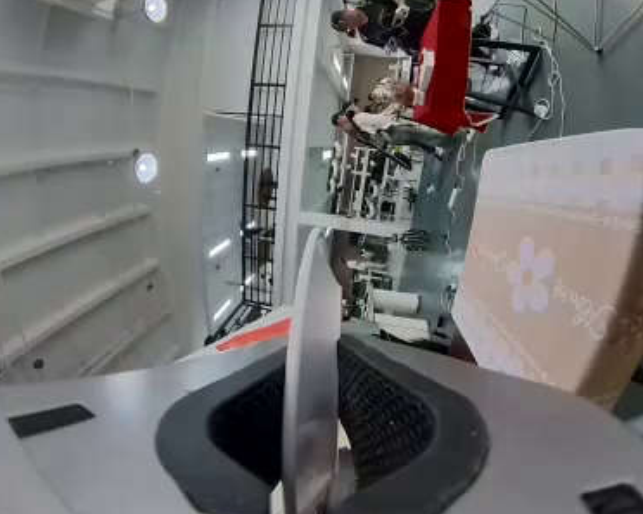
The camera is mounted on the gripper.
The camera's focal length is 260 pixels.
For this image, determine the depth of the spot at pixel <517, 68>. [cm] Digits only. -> 128.1
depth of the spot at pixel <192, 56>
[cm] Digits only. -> 450.4
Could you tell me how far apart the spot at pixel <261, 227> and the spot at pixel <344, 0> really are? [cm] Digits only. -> 596.7
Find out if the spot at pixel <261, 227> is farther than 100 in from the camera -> yes
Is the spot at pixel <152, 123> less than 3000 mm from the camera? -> no
